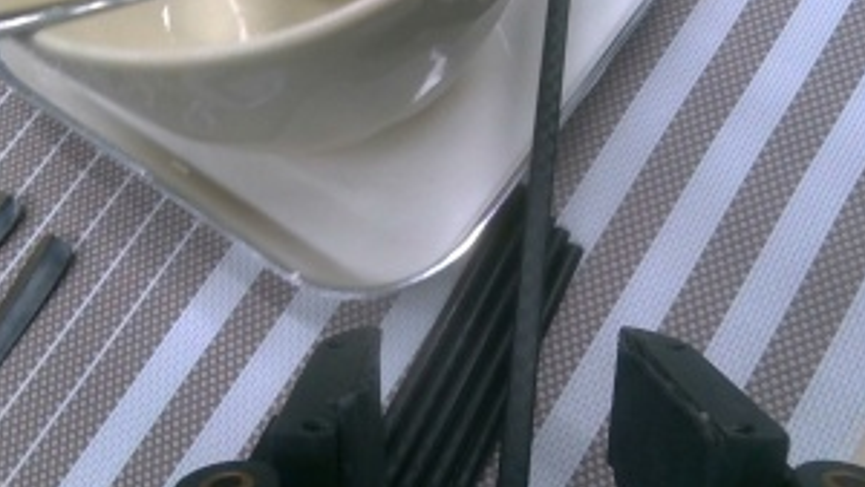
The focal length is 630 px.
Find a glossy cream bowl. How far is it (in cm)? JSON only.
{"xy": [252, 64], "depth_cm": 9.6}
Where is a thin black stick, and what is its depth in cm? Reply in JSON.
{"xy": [520, 410], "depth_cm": 13.4}
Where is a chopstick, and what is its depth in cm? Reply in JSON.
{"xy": [47, 263], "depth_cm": 16.4}
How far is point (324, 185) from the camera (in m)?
0.16
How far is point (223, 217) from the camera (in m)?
0.15
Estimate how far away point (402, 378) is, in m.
0.15
